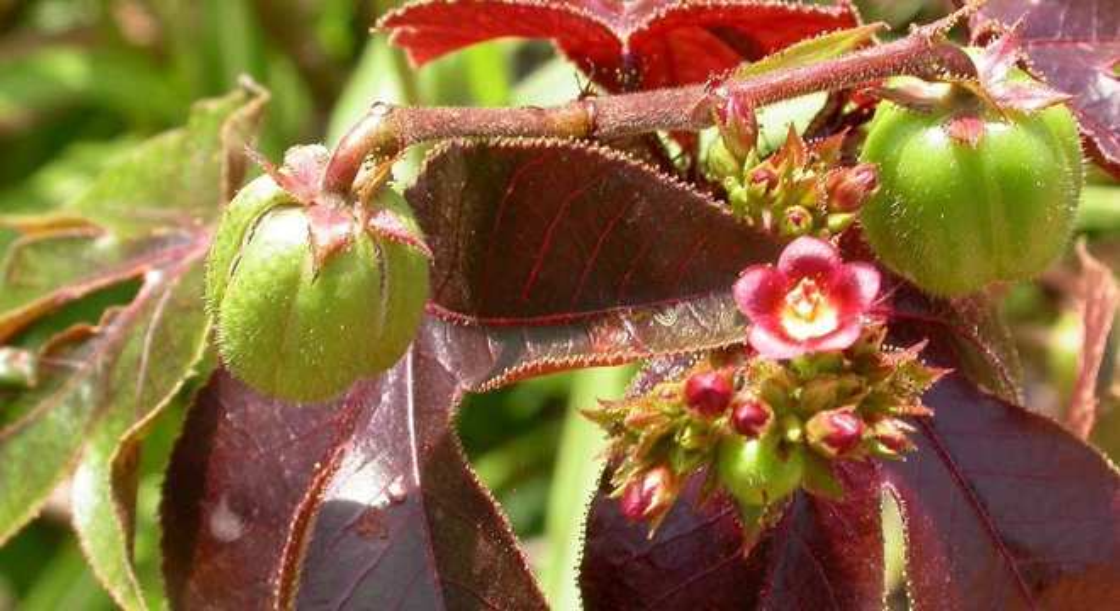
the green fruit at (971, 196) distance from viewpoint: 15 cm.
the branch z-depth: 16 cm.
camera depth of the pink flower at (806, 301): 15 cm.
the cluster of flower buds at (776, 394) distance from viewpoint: 15 cm.
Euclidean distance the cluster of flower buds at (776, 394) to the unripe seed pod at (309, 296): 3 cm.
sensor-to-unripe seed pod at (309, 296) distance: 14 cm.
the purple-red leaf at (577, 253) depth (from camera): 15 cm.
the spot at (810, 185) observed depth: 15 cm.
